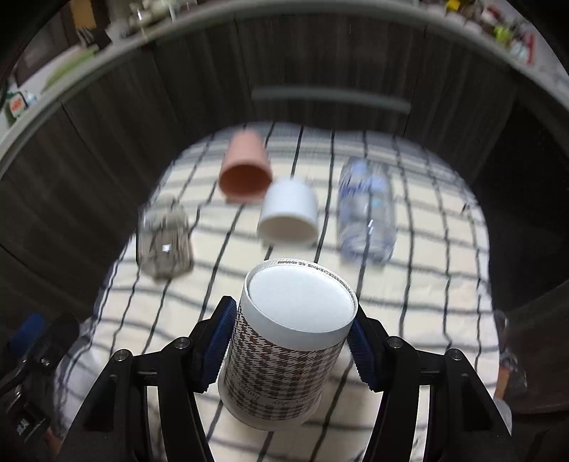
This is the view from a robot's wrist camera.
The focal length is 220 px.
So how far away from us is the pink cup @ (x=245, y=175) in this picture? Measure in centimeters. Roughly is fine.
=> roughly 30 cm
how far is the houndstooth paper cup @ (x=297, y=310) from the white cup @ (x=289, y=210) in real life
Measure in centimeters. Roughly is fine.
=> roughly 15 cm
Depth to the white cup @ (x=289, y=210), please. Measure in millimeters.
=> roughly 216 mm
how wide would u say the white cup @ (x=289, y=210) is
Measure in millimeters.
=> roughly 61 mm
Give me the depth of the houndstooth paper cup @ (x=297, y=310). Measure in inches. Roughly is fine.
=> roughly 3 in
